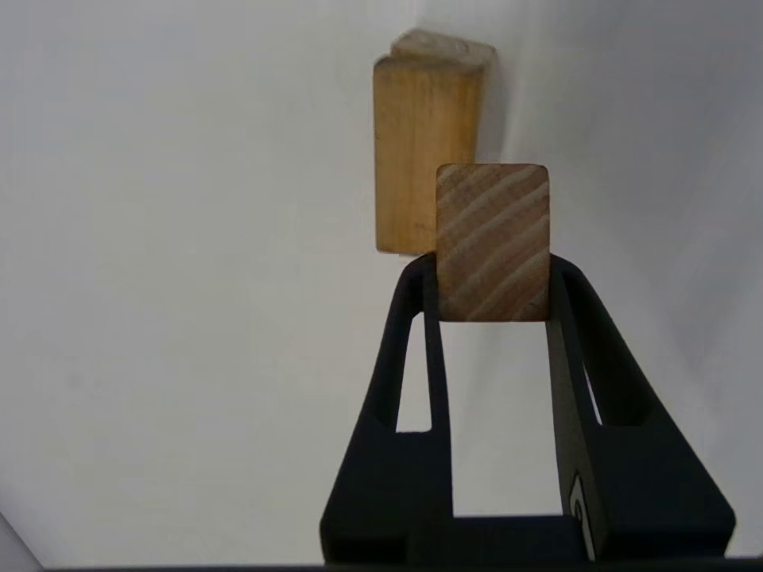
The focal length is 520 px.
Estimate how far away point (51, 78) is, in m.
0.205
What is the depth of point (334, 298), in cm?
24.7
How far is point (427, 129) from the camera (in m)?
0.142
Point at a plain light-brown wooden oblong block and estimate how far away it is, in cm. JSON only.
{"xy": [490, 195], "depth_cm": 10.9}
